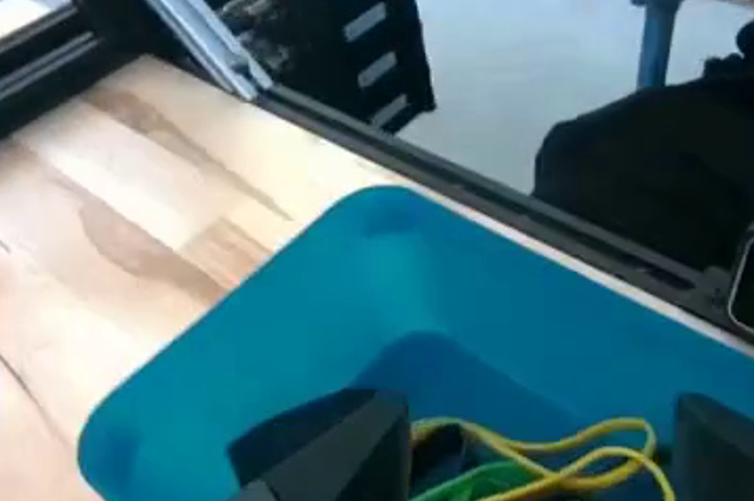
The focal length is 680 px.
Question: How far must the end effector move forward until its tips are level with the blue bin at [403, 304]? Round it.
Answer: Approx. 15 centimetres

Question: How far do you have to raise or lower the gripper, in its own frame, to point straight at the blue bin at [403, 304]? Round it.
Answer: Down by 4 centimetres

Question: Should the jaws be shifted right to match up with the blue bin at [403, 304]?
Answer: No

